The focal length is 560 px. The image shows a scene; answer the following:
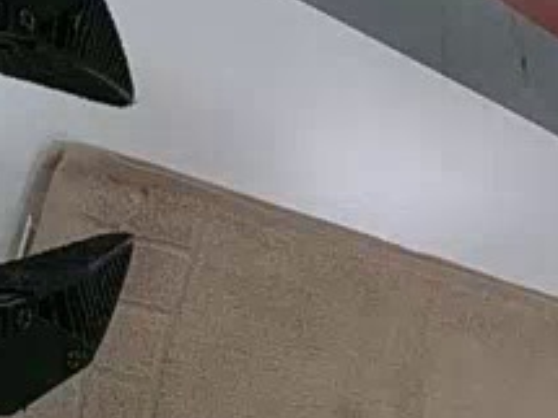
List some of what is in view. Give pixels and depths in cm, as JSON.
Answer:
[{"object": "towel", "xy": [297, 341], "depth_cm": 31.2}]

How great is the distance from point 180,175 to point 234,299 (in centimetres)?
7.2

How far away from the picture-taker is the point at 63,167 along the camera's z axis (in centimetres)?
28.5

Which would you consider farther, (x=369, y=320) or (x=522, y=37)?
(x=522, y=37)

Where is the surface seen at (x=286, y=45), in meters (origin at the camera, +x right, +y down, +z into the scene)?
(0.005, -0.113, 0.381)

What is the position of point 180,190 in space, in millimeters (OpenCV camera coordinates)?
(-52, -10, 308)

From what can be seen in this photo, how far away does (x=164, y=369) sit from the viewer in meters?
0.28

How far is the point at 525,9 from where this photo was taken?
225.4cm

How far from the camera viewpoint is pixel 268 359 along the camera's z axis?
302mm

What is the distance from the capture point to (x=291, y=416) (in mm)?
297

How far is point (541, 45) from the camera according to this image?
2191 mm

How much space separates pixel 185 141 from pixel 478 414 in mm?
244

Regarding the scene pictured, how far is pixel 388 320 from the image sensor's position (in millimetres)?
342

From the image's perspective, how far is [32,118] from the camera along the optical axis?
28.8cm

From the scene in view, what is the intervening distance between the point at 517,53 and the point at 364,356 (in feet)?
6.80

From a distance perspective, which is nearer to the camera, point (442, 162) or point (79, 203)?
point (79, 203)

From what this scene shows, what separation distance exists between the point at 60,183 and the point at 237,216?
9.2 cm

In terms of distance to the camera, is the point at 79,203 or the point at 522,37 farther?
the point at 522,37
